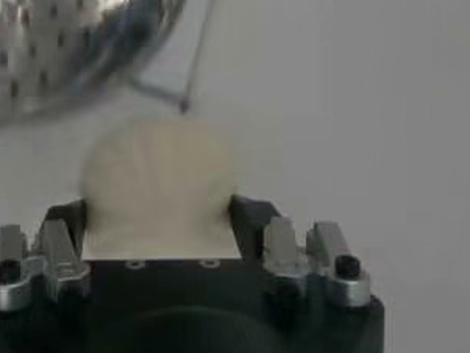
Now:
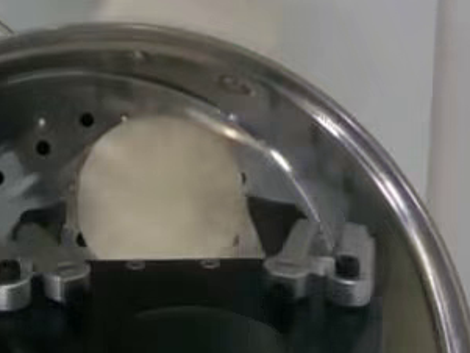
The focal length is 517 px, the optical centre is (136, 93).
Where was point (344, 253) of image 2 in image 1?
on the gripper
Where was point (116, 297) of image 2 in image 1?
on the gripper
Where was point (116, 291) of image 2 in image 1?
on the gripper
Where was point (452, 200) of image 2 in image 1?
[218, 18]
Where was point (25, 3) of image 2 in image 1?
out of view
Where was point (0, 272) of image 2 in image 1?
on the gripper
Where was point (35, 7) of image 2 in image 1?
out of view
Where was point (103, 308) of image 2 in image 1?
on the gripper
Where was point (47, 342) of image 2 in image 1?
on the gripper
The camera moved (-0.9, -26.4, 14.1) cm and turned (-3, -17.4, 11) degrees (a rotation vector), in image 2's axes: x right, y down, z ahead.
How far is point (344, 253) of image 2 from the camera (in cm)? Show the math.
Match in image 1: it moves with the camera, so can't triangulate
Depth by eye ≈ 16.4 cm
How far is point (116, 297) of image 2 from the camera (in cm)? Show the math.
Match in image 1: it moves with the camera, so can't triangulate
Depth by eye ≈ 14.9 cm
